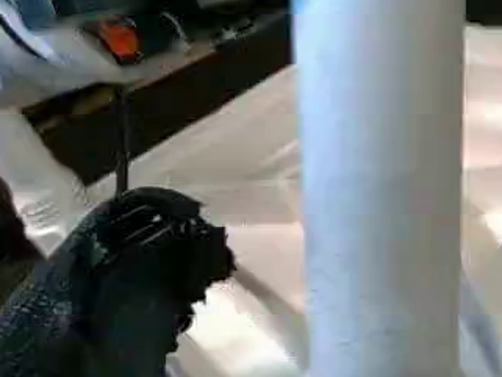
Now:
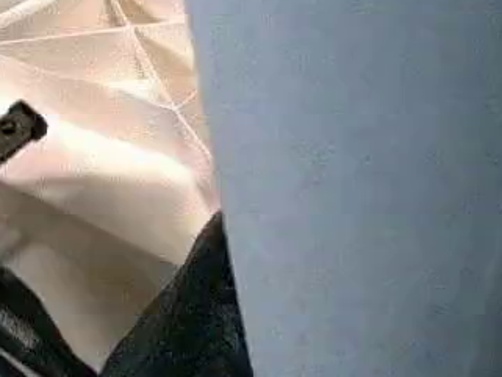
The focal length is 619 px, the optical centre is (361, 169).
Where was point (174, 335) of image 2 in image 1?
on the gripper
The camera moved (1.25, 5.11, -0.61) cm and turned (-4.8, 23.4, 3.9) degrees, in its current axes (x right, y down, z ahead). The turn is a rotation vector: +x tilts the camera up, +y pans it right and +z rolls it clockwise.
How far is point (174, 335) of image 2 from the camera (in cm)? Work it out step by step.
Same point in image 1: it moves with the camera, so can't triangulate
Depth ≈ 7.5 cm
